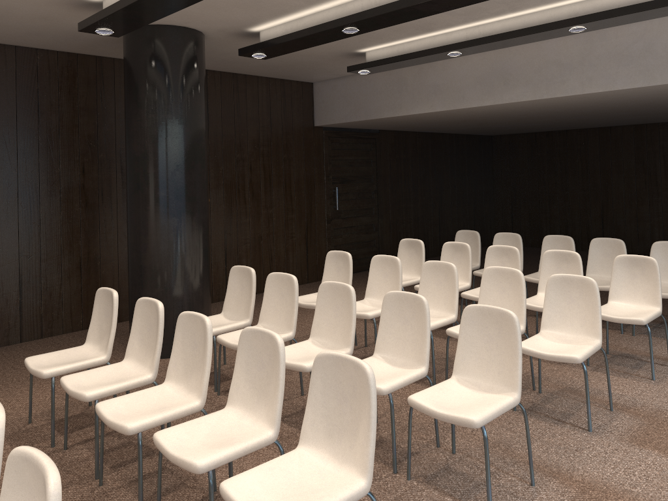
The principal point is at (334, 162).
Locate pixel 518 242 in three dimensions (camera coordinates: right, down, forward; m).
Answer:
(2.25, 0.98, 6.95)

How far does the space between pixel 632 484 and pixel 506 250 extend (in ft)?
9.74

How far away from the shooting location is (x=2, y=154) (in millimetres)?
5969

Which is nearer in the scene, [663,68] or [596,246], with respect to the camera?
[663,68]

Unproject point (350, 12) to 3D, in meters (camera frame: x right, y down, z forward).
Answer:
(0.14, -1.28, 4.89)

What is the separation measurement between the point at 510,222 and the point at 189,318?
10408mm

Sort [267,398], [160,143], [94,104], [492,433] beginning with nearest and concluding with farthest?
[267,398], [492,433], [160,143], [94,104]

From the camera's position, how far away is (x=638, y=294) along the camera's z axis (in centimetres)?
495

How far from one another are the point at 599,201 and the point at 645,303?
22.6 feet

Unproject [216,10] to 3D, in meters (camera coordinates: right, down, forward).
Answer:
(-1.03, -1.34, 5.02)

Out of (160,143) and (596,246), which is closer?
(160,143)

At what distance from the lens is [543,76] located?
21.0 ft

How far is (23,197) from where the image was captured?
6092mm

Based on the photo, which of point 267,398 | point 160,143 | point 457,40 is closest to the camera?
point 267,398

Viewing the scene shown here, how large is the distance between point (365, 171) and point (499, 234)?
3271mm

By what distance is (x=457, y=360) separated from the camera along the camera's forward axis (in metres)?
3.35

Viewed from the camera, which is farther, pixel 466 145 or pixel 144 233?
pixel 466 145

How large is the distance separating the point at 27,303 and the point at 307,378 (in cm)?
335

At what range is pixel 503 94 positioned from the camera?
6.75 m

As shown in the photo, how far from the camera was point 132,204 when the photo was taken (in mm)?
5480

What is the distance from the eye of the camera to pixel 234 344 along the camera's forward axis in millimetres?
4185

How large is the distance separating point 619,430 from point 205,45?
17.1 feet

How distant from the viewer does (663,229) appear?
1047cm
